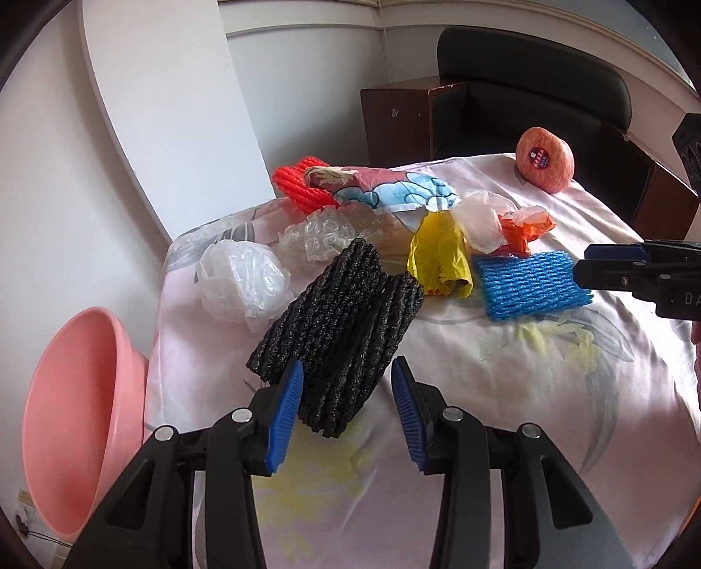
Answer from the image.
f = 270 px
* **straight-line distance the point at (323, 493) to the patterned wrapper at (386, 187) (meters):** 0.177
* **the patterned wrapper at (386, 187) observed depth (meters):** 0.160
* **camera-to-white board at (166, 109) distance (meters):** 0.310
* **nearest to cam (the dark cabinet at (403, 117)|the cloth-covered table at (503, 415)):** cloth-covered table
